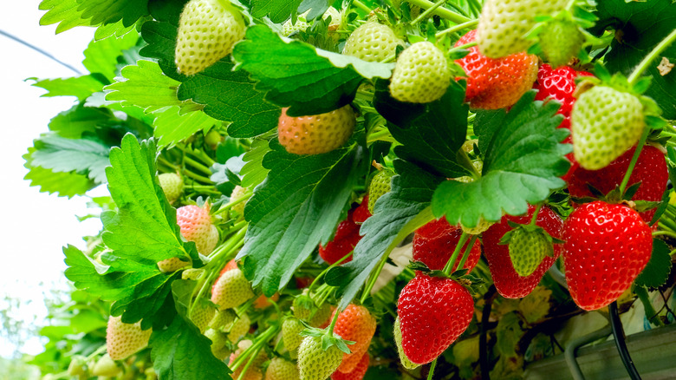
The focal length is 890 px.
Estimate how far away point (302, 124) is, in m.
0.367
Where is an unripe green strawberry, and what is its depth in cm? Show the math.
Position in the image: (605, 126)
Endpoints: (581, 167), (624, 92)
Size in the image = √((624 − 581)² + (167 − 92)²) = 86 px
Actual size ≈ 2.9 cm
Distance from the camera = focal length × actual size ÷ size in the image = 890 × 2.9 ÷ 86 = 30.0 cm
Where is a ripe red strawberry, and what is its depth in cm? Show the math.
Position in the image: (604, 252)
Endpoints: (587, 310), (619, 204)
Size in the image = √((619 − 587)² + (310 − 204)²) = 111 px
Actual size ≈ 4.5 cm
Distance from the camera = focal length × actual size ÷ size in the image = 890 × 4.5 ÷ 111 = 36.1 cm
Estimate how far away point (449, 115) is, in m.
0.361
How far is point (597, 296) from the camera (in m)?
0.368
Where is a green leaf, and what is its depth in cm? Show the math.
Position in the image: (302, 72)
Endpoints: (232, 55), (388, 77)
Size in the image = √((388 − 232)² + (77 − 55)²) = 158 px
Actual size ≈ 6.1 cm
Distance from the camera = focal length × actual size ÷ size in the image = 890 × 6.1 ÷ 158 = 34.4 cm
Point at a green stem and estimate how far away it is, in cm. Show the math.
Position in the image: (634, 160)
Endpoints: (620, 193), (647, 127)
Size in the image = √((647 − 620)² + (193 − 127)²) = 71 px
Actual size ≈ 2.9 cm
Distance from the camera = focal length × actual size ÷ size in the image = 890 × 2.9 ÷ 71 = 36.4 cm
